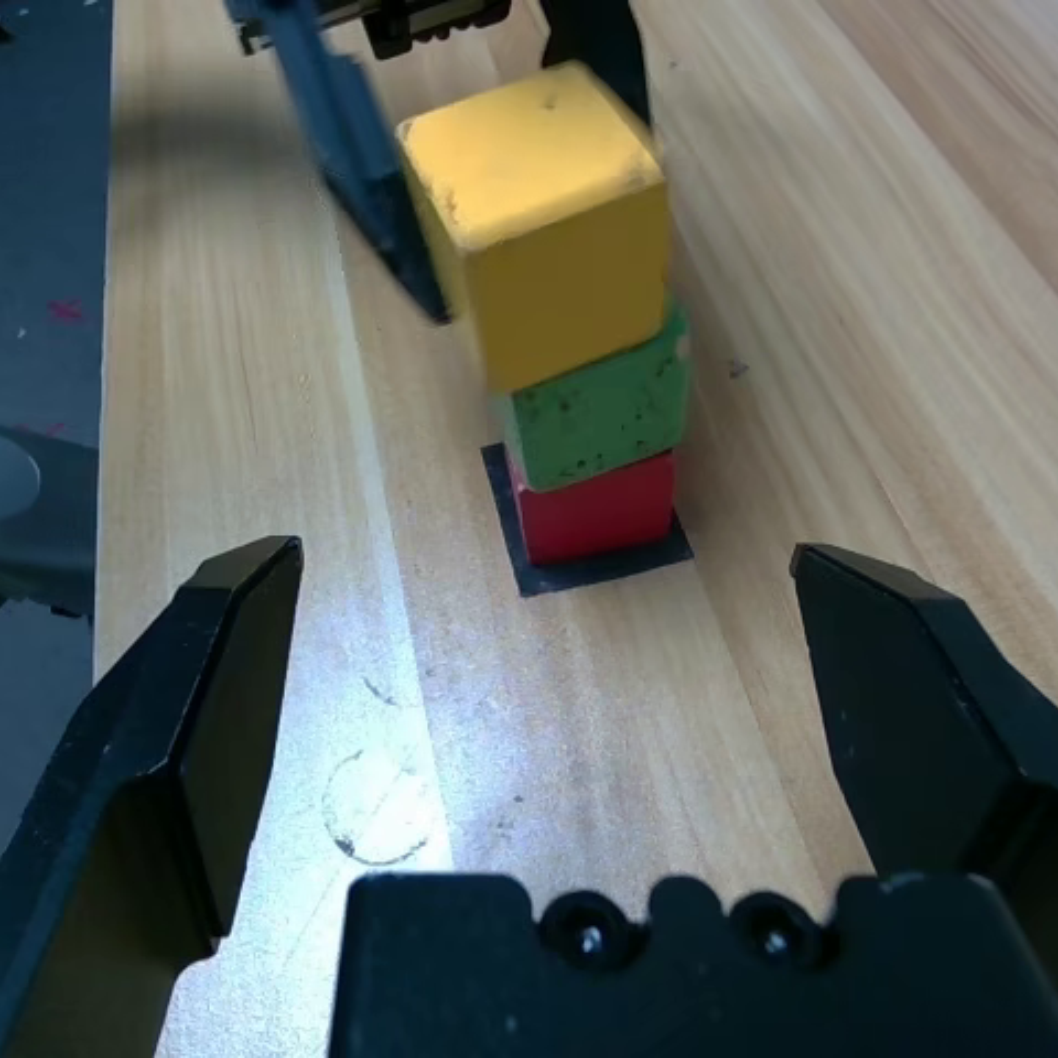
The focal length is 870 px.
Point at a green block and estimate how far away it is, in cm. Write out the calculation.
Position in the image: (611, 413)
Edges: (514, 461), (689, 367)
Size in pixels = √((689 - 514)² + (461 - 367)²) = 199 px
Actual size ≈ 4.4 cm
Depth = focal length · actual size / size in pixels = 870 · 4.4 / 199 = 19.2 cm
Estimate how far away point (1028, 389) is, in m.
0.247
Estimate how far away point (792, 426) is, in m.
0.259
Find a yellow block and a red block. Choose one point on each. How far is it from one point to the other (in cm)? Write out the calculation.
Yellow block: pixel (538, 188), depth ≈ 15.4 cm
Red block: pixel (622, 508), depth ≈ 23.0 cm
Difference across the image ≈ 6.2 cm
Depth difference = 23.0 - 15.4 = 7.6 cm
Distance = √(difference across the image² + depth difference²) = √(6.2² + 7.6²) = 9.8 cm
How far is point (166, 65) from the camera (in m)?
0.414
